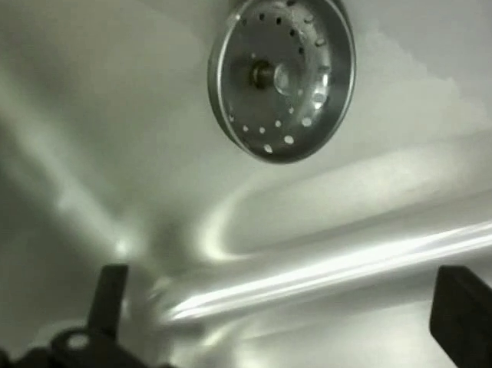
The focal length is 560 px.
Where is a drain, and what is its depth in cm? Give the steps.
Location: (282, 64)
Edges: (209, 73), (354, 73)
Apparent span = 354 − 209 = 145 px
Physical span ≈ 7.3 cm
Depth = focal length × physical span / apparent span = 560 × 7.3 / 145 = 28.2 cm
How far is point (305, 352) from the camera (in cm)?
39.6
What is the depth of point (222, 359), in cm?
40.8
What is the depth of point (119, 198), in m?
0.359
